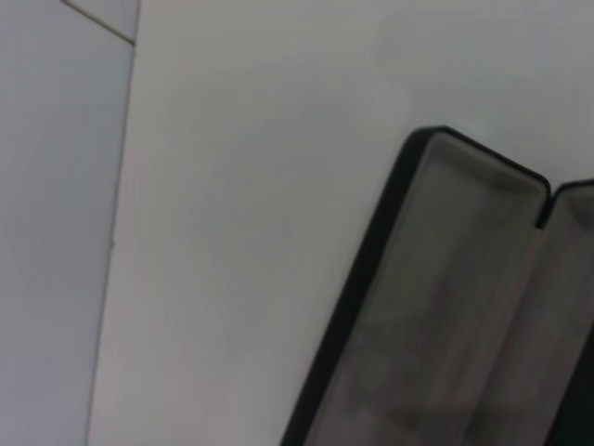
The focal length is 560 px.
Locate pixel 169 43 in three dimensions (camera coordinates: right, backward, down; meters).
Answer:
(-0.082, -0.384, -0.123)

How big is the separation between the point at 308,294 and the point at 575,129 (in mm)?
142

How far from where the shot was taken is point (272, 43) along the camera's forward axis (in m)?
0.336

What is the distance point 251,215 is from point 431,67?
0.122 m

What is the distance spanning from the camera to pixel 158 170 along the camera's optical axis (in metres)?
0.364

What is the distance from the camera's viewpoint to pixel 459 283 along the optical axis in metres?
0.240

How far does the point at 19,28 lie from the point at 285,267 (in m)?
0.197

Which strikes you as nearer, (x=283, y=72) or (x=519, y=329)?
(x=519, y=329)

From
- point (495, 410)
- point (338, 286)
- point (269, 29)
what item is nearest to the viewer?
point (495, 410)

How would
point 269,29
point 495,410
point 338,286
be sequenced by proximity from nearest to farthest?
point 495,410 < point 338,286 < point 269,29

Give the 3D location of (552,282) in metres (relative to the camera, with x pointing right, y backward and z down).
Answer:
(0.105, -0.230, 0.023)

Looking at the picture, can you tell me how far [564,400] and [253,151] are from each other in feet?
0.652

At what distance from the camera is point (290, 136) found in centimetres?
31.5

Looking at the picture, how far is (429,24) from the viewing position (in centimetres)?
28.4

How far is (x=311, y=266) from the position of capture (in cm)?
29.0

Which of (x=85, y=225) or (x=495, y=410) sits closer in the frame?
(x=495, y=410)

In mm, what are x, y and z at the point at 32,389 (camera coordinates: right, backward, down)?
(-142, -316, 91)

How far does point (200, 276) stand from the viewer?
0.328 meters

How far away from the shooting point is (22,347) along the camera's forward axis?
31.1 centimetres

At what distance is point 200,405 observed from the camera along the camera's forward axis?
12.16 inches

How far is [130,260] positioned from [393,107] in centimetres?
18.9

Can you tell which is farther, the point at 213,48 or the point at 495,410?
the point at 213,48

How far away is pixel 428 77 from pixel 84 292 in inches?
9.26
